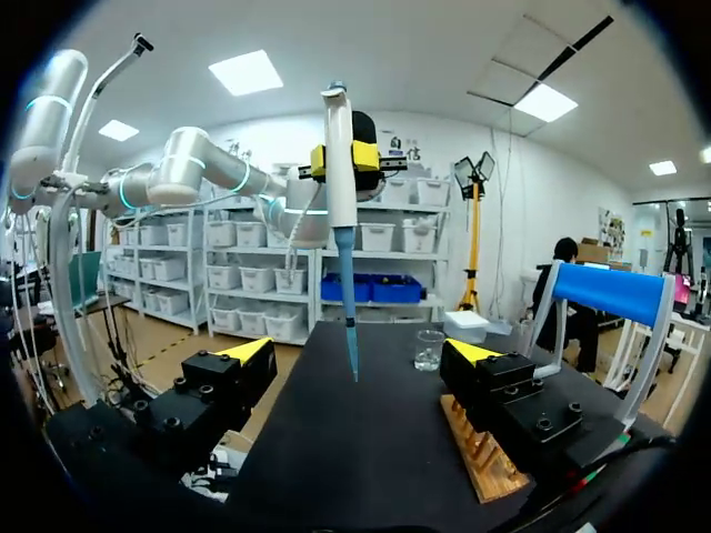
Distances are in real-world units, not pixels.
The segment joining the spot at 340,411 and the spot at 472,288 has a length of 197.5cm.
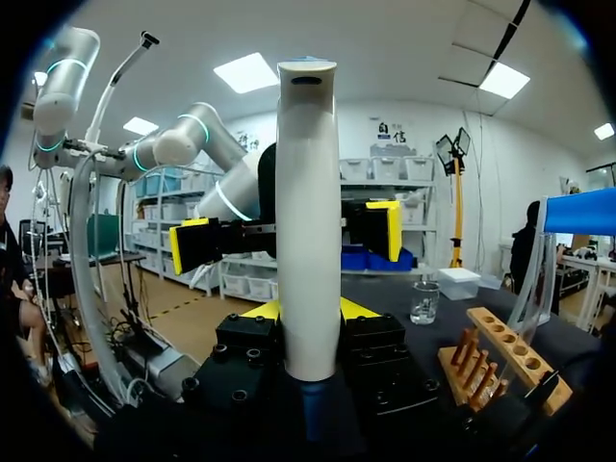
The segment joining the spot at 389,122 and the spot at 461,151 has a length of 110.5cm.
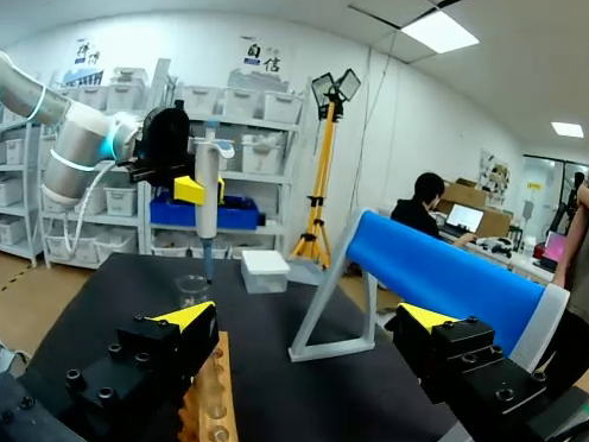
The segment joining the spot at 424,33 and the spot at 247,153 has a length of 209.9cm.
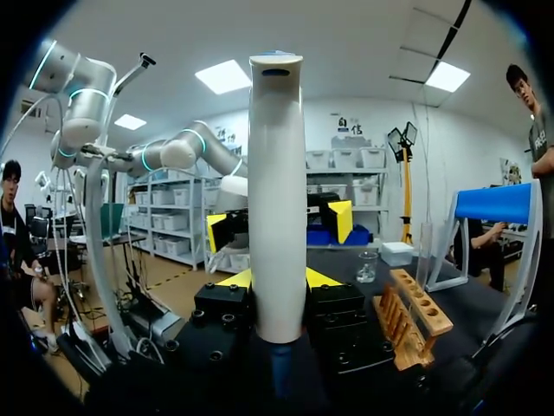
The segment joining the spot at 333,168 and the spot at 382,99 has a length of 165.4cm.
